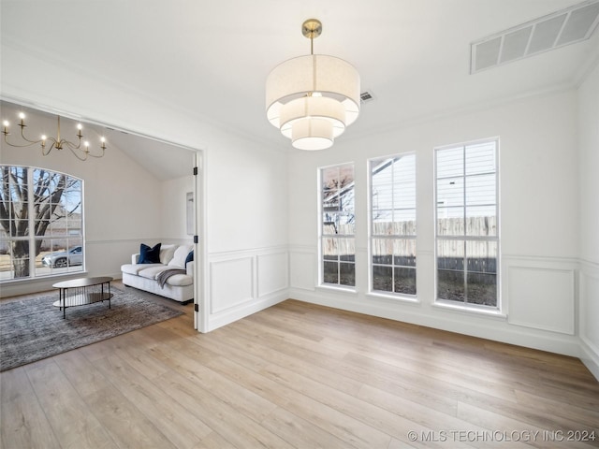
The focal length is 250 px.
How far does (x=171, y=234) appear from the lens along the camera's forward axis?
686 centimetres

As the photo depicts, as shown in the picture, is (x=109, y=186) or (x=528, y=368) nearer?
(x=528, y=368)

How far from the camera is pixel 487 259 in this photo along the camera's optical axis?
9.71ft

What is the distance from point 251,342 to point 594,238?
345 centimetres

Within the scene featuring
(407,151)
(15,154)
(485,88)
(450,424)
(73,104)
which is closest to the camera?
(450,424)

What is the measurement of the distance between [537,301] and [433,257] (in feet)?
3.47

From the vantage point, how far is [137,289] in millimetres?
5211

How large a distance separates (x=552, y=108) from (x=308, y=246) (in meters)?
3.41

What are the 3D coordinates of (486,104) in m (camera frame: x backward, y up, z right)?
(-2.81, 1.37, 2.13)

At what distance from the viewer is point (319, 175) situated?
4.20m

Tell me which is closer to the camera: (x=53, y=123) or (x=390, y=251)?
(x=390, y=251)

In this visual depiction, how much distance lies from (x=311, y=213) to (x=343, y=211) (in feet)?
1.89

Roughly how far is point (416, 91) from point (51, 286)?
7.46m

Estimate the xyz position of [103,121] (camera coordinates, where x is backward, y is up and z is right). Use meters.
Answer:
(-2.29, 0.96, -1.83)

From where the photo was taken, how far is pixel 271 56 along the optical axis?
2027 millimetres

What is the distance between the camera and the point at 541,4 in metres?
1.56

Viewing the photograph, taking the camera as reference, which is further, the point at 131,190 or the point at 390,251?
the point at 131,190

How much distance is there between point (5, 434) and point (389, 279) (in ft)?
12.6

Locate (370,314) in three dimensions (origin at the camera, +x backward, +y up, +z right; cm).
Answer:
(-364, -134, 104)

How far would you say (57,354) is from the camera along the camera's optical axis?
2.59 meters

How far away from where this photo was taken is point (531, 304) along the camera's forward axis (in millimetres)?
2662

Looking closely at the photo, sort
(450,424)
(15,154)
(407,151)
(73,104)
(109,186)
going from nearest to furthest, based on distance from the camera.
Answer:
(450,424)
(73,104)
(407,151)
(15,154)
(109,186)

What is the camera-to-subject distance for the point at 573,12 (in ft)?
5.30
